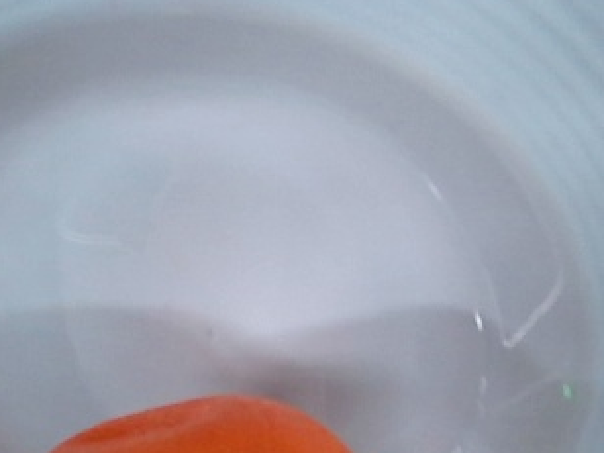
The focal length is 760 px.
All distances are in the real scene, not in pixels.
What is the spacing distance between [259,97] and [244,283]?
0.125 ft

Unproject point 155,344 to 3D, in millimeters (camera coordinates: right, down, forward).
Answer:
(-32, 26, 164)

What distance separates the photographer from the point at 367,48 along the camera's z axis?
0.142 meters

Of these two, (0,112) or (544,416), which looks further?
(544,416)

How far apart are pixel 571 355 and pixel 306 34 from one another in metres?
0.086

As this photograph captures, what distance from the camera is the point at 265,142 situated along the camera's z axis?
0.493ft

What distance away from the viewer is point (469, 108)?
0.146m

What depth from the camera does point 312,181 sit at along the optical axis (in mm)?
150

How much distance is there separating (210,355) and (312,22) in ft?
0.240

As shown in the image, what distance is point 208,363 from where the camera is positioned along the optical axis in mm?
167

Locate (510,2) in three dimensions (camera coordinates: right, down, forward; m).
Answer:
(0.035, -0.037, 0.133)

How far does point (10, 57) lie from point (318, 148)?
0.059 meters

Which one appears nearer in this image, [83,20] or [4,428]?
[83,20]

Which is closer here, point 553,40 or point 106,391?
point 553,40

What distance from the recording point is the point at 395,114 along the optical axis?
0.148 metres

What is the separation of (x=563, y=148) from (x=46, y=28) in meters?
0.096

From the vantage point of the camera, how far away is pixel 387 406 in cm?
17.1

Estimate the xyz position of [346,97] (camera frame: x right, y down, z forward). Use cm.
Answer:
(0.8, -2.4, 14.7)

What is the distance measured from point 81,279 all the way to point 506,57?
9.6cm

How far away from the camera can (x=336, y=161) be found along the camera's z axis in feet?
0.491

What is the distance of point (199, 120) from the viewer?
0.486 feet
